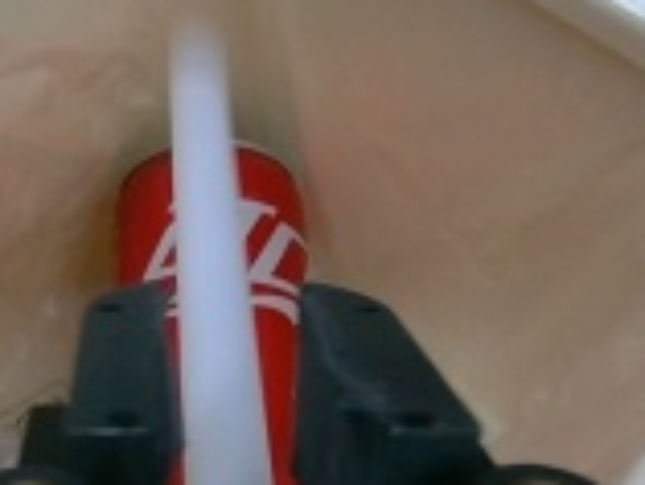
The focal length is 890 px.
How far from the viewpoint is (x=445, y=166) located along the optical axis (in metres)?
0.229

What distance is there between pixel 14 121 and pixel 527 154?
0.118m

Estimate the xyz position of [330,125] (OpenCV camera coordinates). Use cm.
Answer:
(0.1, -3.1, 24.3)

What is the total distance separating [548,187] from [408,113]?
3.7cm

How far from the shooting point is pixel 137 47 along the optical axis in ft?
0.739

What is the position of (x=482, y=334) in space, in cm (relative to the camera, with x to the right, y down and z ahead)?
(4.4, 2.6, 26.1)

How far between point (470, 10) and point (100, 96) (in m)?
0.094

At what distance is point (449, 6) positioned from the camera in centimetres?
19.6

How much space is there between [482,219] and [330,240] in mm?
57

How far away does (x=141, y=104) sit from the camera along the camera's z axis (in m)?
0.242

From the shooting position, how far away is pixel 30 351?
10.10 inches

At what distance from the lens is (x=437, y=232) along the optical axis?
9.73 inches

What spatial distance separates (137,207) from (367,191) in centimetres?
6.4

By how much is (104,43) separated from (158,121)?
1.39 inches

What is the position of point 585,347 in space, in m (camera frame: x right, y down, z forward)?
(0.062, 0.026, 0.228)

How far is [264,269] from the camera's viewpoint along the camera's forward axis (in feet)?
0.759

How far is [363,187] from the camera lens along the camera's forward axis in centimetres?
25.3

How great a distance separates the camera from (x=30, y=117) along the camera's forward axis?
0.211m
